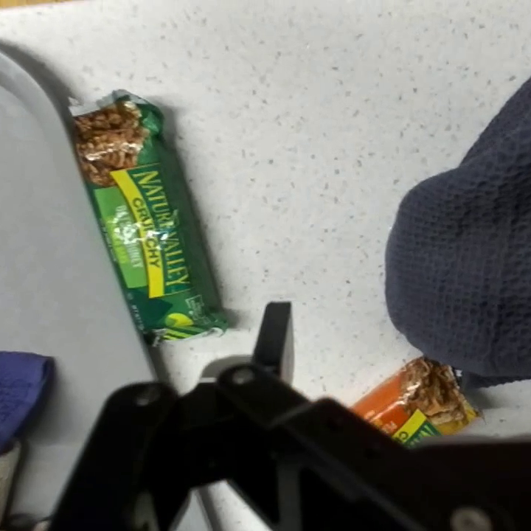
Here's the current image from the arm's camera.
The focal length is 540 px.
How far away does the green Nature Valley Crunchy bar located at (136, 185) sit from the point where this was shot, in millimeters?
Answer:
About 264 millimeters
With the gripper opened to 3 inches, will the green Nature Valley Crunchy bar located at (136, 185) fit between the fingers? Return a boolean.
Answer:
True
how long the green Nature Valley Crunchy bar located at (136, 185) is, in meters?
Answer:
About 0.127 meters
